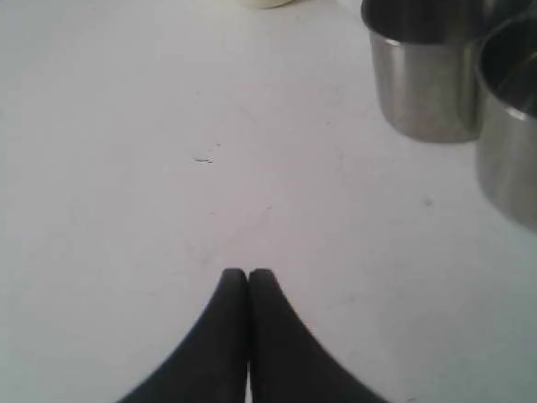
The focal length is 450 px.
Along the camera's viewing axis, the steel mugs at (x=421, y=63) is 22 centimeters out.
Aiming the tool tip at the steel mugs at (x=421, y=63) without moving forward requires 8 centimeters right and 5 centimeters up.
